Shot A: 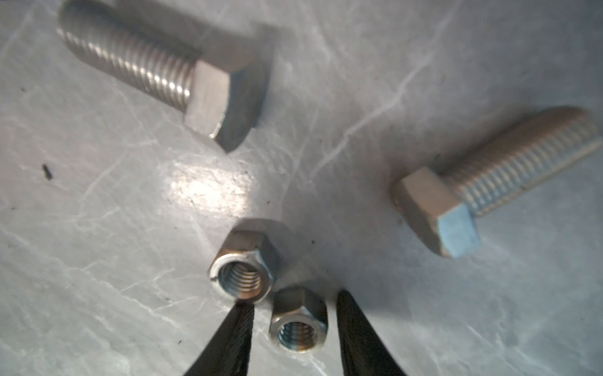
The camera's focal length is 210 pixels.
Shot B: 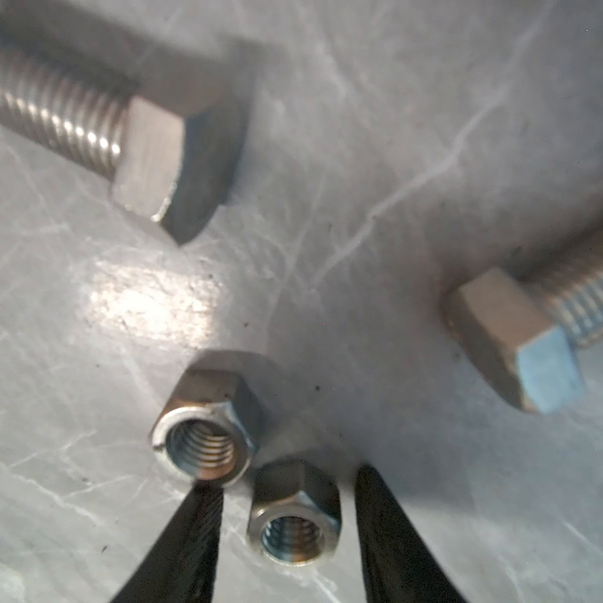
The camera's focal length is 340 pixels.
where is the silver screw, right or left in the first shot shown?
Right
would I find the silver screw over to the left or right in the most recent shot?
Right
